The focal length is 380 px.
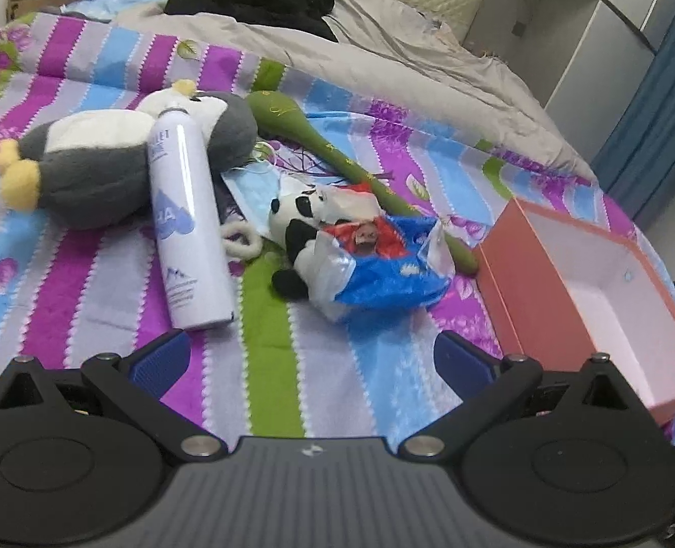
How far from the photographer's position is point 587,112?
6.015 feet

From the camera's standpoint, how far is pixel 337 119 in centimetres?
63.8

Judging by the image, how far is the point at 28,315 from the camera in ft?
0.870

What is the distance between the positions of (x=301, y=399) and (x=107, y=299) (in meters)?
0.206

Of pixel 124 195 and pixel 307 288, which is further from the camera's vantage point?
pixel 307 288

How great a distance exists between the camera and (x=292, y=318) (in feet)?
1.239

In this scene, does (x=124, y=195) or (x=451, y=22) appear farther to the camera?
(x=451, y=22)

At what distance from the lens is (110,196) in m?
0.306

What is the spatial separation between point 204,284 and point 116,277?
0.367ft

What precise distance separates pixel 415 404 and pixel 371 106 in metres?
0.550

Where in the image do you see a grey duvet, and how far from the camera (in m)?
[390, 44], 0.953 m

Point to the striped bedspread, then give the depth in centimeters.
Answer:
(76, 282), 31.1 centimeters

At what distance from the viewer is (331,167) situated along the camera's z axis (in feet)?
1.866

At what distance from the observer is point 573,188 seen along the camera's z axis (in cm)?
82.6

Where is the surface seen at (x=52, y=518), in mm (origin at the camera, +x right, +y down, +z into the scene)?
(-39, 37, 34)

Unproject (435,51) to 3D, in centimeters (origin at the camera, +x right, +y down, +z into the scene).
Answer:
(30.9, -66.7, 98.2)

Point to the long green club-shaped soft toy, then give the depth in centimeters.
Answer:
[350,166], 55.1 centimeters

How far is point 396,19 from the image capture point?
983 mm

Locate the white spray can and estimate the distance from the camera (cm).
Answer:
(188, 221), 31.4 cm

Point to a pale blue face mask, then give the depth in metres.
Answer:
(254, 191), 0.466 metres

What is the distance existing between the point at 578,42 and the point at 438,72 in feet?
4.360

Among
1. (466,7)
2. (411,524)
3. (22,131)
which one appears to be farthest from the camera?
(466,7)
